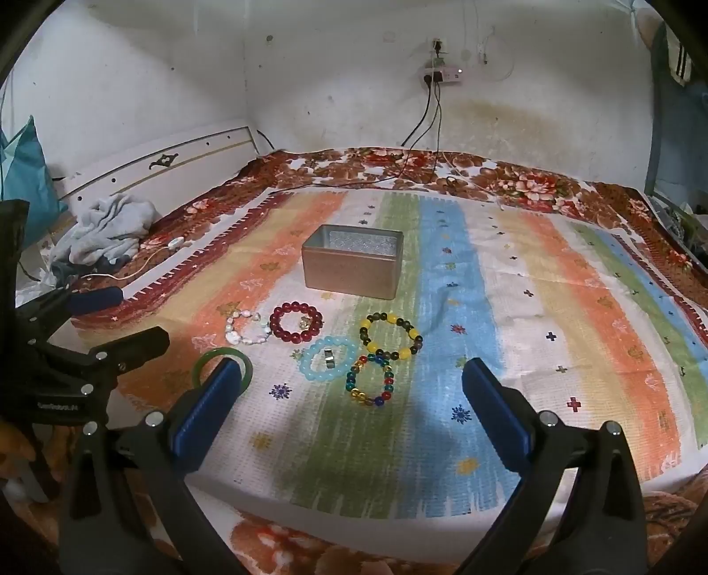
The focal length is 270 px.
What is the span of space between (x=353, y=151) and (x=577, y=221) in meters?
0.987

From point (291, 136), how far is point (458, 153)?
0.823 metres

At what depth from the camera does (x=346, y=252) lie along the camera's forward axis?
37.3 cm

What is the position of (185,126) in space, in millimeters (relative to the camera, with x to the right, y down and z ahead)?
(-712, -675, 834)

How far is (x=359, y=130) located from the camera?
111.7cm

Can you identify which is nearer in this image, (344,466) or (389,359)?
(344,466)

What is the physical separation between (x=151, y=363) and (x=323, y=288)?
10.98 inches

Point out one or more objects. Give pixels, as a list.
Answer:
- red bead bracelet [275, 325]
- crumpled grey garment [106, 230]
- yellow-and-dark bracelet [392, 319]
- silver ring [328, 356]
- light blue bracelet [308, 367]
- pastel charm bracelet [233, 339]

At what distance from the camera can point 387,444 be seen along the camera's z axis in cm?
21.1

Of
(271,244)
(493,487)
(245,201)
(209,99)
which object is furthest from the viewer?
(209,99)

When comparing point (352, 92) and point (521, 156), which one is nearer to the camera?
point (521, 156)

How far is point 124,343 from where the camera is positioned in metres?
0.102

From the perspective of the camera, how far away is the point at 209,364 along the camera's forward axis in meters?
0.284

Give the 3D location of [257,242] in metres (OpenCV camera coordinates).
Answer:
(-0.212, -0.096, 0.566)

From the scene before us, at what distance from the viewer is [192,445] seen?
62 mm

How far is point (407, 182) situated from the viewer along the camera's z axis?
0.903m

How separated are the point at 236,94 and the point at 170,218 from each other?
836 mm

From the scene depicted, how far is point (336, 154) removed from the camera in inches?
45.30
